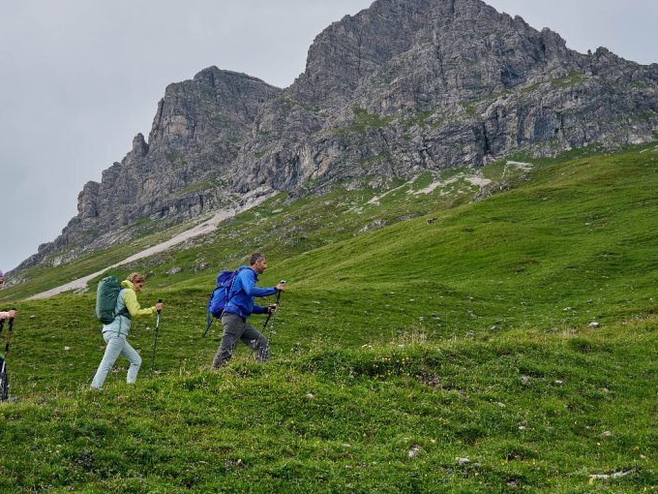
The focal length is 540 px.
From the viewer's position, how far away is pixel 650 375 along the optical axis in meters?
20.9

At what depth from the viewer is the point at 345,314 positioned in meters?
42.8

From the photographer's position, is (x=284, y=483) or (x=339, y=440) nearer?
(x=284, y=483)

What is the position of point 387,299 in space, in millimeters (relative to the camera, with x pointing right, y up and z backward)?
(5156, -4747, -48820)

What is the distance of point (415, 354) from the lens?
19.4 meters

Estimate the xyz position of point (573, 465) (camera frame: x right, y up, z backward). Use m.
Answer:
(5.91, -5.31, -13.64)

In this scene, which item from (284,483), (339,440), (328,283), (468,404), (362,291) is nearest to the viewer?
(284,483)

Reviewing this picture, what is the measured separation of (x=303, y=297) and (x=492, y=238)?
129 ft

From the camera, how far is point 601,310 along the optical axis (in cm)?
3801

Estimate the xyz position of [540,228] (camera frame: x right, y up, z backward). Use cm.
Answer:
(3066, 276, -8029)

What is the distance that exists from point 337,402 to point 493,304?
109 ft

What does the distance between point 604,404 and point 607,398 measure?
0.65 meters

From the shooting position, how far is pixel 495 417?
52.9 feet

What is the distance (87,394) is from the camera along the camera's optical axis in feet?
47.8

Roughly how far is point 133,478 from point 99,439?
5.87 ft

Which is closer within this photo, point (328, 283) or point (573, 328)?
point (573, 328)

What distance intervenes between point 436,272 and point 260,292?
51.8 metres

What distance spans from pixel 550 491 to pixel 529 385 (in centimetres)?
690

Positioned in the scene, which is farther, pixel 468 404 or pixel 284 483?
pixel 468 404

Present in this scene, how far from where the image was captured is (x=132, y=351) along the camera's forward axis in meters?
17.0

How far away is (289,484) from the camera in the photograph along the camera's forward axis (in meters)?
11.5

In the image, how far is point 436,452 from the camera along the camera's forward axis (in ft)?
44.5

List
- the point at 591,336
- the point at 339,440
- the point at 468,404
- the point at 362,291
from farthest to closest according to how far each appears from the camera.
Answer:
the point at 362,291, the point at 591,336, the point at 468,404, the point at 339,440
